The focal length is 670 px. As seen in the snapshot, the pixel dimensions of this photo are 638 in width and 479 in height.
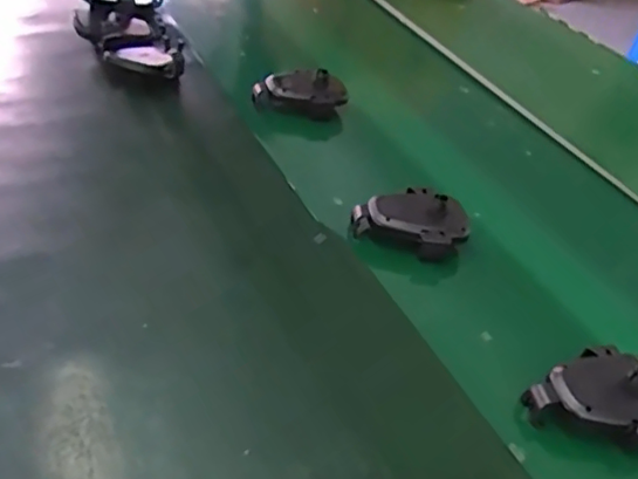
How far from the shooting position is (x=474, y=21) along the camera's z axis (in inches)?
47.87

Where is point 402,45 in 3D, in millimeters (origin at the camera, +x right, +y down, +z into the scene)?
(157, -366, 1273)

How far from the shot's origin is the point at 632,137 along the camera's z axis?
1.188 meters

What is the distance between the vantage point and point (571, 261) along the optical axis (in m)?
0.713

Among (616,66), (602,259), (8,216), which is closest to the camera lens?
(8,216)

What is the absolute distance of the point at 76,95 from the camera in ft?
2.537

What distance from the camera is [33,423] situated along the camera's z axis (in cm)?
46.2

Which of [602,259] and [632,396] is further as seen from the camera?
[602,259]

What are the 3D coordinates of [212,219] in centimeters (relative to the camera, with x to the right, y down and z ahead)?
(-9.9, -1.8, 62.9)

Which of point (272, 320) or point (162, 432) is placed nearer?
point (162, 432)

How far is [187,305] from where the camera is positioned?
556mm

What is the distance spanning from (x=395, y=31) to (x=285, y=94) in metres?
0.531

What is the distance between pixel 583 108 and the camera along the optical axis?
4.046 feet

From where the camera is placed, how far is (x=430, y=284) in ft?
2.186

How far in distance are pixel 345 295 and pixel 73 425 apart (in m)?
0.239

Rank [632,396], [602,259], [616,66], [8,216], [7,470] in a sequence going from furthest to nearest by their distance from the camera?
1. [616,66]
2. [602,259]
3. [8,216]
4. [632,396]
5. [7,470]

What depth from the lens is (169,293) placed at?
56.0 cm

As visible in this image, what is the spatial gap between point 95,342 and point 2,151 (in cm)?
28.4

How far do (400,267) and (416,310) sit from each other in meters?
0.062

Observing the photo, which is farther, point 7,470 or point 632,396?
point 632,396

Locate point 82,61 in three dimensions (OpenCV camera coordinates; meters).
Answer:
(-0.285, -0.214, 0.822)

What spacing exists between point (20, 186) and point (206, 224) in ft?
0.619

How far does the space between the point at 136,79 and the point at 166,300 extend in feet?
1.122
